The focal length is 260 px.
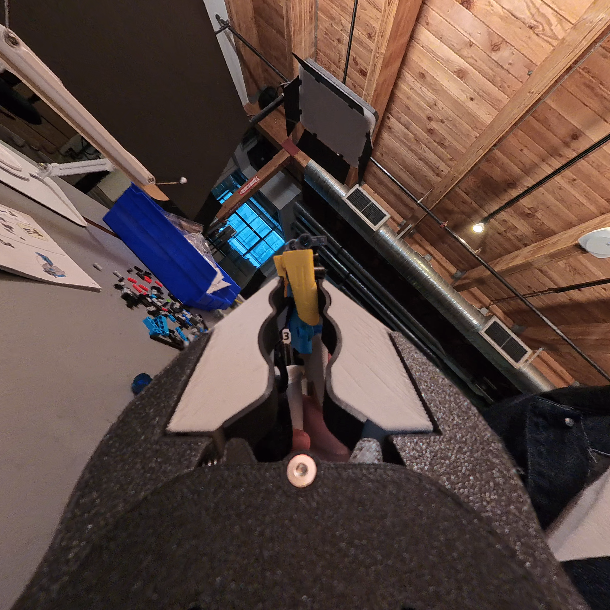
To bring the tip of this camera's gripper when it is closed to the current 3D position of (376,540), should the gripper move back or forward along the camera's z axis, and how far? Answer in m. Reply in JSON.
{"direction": "back", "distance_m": 0.110}

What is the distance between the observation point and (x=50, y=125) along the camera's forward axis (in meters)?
2.702

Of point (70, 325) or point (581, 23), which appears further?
point (581, 23)

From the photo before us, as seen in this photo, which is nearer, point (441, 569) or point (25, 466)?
point (441, 569)

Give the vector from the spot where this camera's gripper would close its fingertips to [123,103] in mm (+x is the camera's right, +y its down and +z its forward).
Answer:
(-260, -273, 213)

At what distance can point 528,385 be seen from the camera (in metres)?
3.542

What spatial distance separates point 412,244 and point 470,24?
266.1 cm

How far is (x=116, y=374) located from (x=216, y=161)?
0.515 meters

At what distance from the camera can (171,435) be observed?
0.203ft

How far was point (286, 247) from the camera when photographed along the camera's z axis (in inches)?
5.45

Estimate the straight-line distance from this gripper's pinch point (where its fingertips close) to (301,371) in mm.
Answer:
101

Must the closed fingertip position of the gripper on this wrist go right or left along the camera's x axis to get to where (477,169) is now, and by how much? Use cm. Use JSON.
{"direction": "right", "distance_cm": 188.6}

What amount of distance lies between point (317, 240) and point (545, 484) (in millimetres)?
296

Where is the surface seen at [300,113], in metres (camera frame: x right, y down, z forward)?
(-0.016, -0.640, 0.854)

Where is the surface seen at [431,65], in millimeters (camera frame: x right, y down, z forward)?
(1198, -2262, 2415)

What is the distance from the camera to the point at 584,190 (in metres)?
2.225

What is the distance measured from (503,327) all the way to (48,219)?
4394 millimetres

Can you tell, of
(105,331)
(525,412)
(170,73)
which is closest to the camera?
(105,331)

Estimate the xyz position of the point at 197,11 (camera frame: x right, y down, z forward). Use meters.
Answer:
(-0.174, -0.474, 0.414)

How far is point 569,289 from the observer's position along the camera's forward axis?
288.5 cm

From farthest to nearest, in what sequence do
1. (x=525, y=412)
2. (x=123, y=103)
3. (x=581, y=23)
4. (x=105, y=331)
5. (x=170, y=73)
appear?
(x=581, y=23) > (x=170, y=73) > (x=123, y=103) > (x=525, y=412) > (x=105, y=331)

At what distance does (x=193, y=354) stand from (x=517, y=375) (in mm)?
4688

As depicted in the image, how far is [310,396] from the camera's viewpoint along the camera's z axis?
8.51 inches

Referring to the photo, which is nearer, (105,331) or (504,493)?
(504,493)

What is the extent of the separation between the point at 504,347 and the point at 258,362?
4.353 meters

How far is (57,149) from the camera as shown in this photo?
9.723 feet

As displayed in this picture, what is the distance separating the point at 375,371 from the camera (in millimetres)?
79
